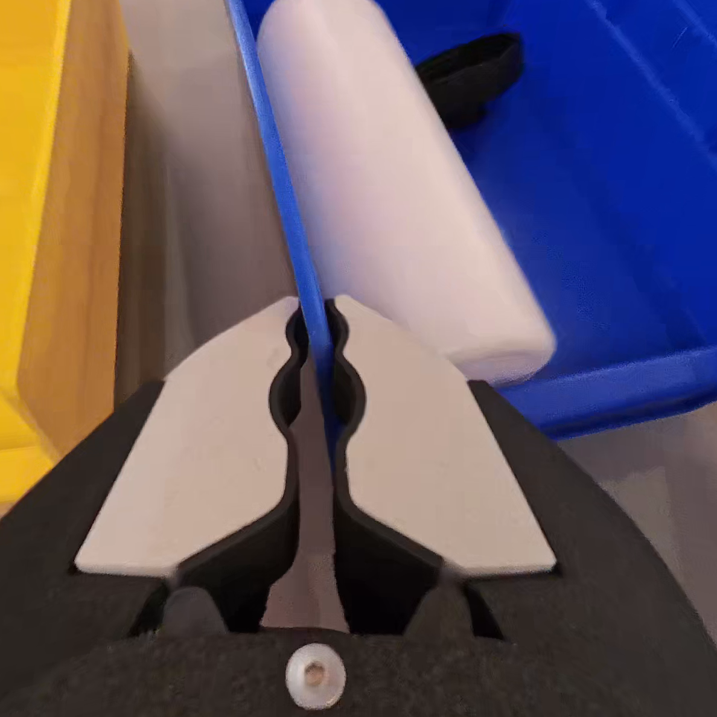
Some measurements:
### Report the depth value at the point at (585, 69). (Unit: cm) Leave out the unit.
27.6

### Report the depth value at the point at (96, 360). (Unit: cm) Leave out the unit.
16.7

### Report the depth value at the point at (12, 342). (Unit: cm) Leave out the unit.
10.5

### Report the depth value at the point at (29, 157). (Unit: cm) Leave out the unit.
24.4

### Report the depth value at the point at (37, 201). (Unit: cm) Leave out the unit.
12.0

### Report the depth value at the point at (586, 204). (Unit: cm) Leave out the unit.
27.4

